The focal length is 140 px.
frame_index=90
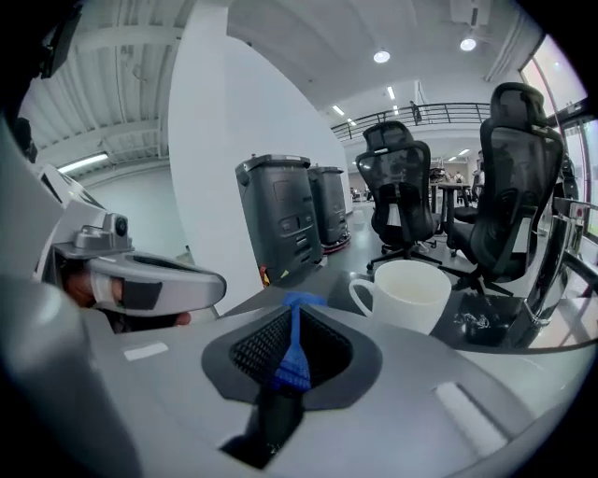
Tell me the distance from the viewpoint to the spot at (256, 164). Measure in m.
Roughly 0.794 m.
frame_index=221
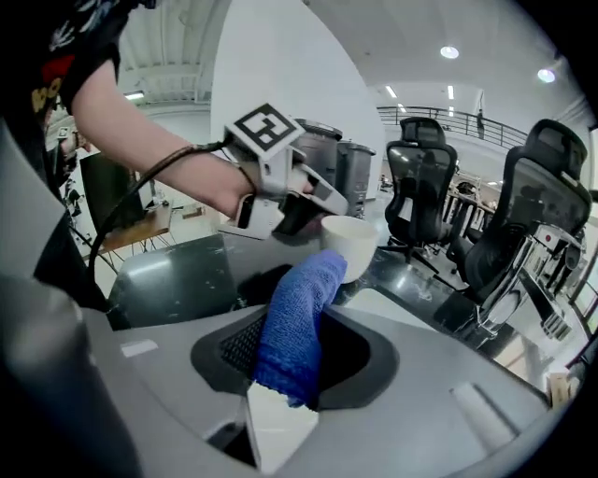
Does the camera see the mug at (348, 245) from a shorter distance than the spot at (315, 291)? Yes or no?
No.
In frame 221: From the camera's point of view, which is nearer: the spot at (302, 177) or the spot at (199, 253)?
Pretty sure it's the spot at (302, 177).
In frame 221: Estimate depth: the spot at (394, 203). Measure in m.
It's about 0.954 m away.
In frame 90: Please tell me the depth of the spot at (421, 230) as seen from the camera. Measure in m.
0.752 m, roughly.
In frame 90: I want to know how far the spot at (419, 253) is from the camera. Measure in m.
It's about 1.043 m away.
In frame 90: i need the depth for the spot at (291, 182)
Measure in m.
Maybe 0.962 m.
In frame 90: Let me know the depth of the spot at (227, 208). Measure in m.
I'd say 0.554 m.
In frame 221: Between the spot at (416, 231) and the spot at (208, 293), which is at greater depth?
The spot at (416, 231), it's more distant.
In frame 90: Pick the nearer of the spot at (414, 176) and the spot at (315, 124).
the spot at (414, 176)
